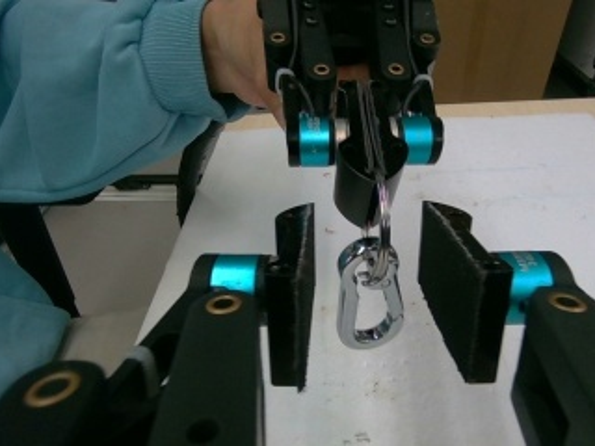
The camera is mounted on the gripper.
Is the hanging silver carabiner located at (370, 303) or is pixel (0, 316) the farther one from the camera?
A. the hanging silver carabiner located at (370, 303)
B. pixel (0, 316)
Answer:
B
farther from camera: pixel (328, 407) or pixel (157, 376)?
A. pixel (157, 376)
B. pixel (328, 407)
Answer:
B
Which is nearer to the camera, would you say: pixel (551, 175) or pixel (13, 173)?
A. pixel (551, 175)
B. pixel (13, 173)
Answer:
B
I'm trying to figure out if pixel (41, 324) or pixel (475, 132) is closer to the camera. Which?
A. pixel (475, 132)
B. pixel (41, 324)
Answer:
B
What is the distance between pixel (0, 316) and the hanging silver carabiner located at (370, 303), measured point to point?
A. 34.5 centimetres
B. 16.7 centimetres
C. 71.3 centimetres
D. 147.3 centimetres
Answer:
A
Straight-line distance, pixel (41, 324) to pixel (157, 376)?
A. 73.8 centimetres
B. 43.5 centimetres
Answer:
B
